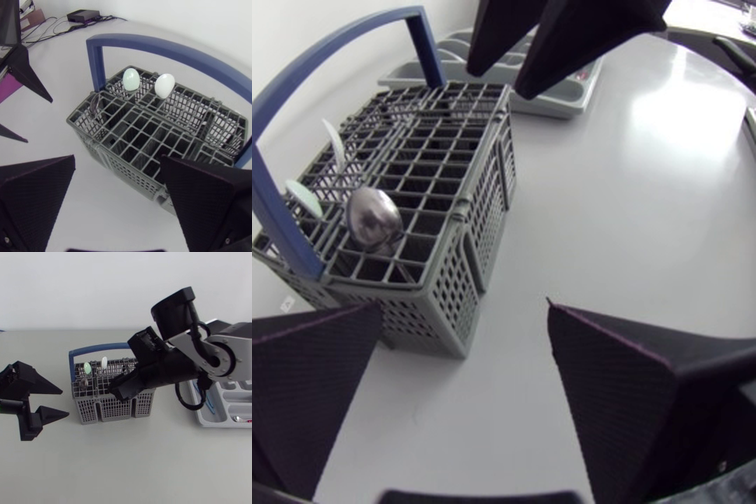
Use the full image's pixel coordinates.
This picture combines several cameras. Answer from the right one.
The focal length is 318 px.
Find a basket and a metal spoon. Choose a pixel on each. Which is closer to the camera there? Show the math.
Basket: pixel (408, 196), depth ≈ 18.8 cm
Metal spoon: pixel (377, 217), depth ≈ 14.9 cm
Depths: 14.9 < 18.8
Closer to the camera: metal spoon
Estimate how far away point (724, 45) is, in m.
0.724
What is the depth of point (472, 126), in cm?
23.2
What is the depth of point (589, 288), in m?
0.260
